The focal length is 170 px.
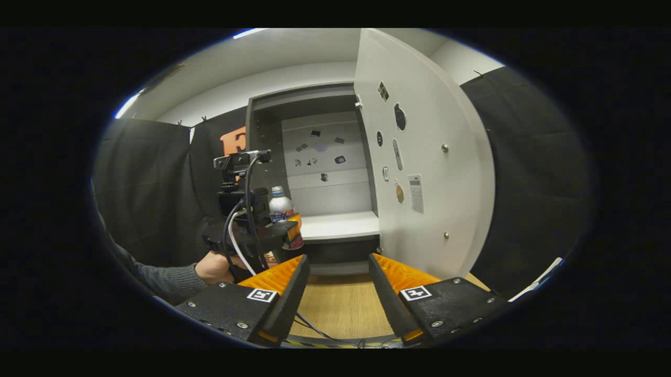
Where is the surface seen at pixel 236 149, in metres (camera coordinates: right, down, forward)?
(-0.756, -0.370, 1.052)

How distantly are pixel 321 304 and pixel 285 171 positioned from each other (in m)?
0.748

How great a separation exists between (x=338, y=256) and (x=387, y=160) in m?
0.699

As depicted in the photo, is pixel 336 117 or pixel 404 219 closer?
pixel 404 219

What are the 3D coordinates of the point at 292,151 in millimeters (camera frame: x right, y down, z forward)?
(-236, -256, 853)

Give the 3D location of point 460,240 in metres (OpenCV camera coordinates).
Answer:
(0.106, 0.046, 0.107)

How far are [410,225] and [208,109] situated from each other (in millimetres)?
2101

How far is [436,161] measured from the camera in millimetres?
139

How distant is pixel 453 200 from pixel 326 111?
823mm

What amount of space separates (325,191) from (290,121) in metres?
0.489

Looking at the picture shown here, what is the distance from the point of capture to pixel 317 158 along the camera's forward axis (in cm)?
86.4

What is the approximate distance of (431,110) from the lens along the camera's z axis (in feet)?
0.394

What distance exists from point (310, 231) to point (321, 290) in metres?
0.347

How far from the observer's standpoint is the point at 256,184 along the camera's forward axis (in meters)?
0.535

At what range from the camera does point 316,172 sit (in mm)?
873

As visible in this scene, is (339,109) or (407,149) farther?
(339,109)

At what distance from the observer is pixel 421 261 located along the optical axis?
7.71 inches

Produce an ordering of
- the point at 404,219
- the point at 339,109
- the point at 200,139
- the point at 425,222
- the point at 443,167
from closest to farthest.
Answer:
the point at 443,167 → the point at 425,222 → the point at 404,219 → the point at 339,109 → the point at 200,139

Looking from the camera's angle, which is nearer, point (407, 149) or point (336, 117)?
point (407, 149)

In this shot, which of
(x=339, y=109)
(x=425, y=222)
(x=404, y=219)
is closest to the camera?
(x=425, y=222)

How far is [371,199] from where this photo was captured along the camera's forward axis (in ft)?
2.802

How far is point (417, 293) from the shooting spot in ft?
0.225

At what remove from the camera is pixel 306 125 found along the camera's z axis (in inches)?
32.74
